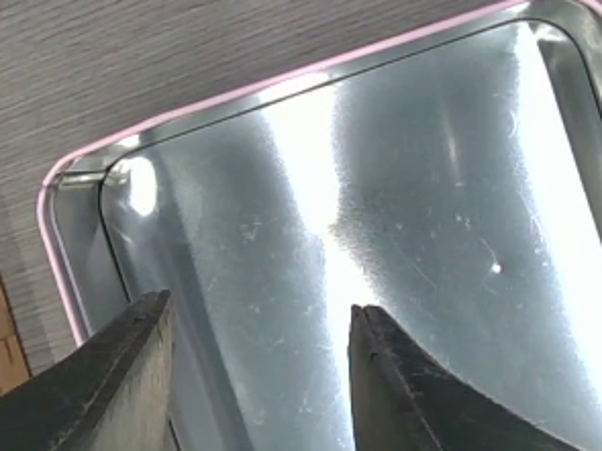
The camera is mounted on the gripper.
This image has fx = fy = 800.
Q: Tell me the distance from the camera to the surface at (x=468, y=425).
A: 8.9 centimetres
Q: Judging from the image, how far is the surface at (x=500, y=217) from the surface at (x=527, y=74)?
A: 5.0 centimetres
Q: What's the depth to the surface at (x=549, y=43)?
A: 27.3 centimetres
Q: depth of the surface at (x=500, y=217)
A: 28.2 centimetres
Q: Find out if the surface at (x=527, y=74) is farther than 10 centimetres from the camera
A: Yes
Q: How far away does the surface at (x=76, y=45) sit from the point where this was shot?
A: 29.9 centimetres
Q: Distance between the surface at (x=388, y=13) and the surface at (x=76, y=45) please
A: 11.7 centimetres
Q: Find out if the surface at (x=388, y=13) is farther than 14 centimetres from the camera
A: Yes
